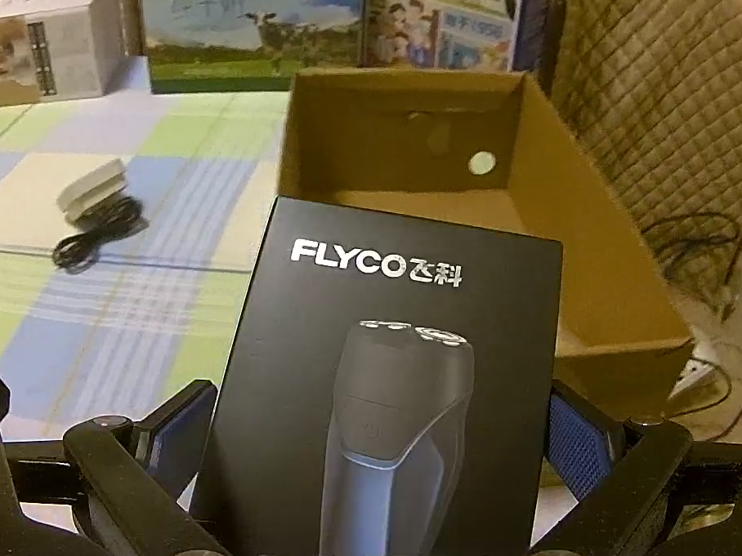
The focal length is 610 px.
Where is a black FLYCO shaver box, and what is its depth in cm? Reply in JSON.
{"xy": [380, 424], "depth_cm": 11.9}
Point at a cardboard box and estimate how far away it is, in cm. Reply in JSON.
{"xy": [462, 148], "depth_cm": 57.3}
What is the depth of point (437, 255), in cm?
14.0
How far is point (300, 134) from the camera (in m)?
0.55
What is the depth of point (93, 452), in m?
0.08
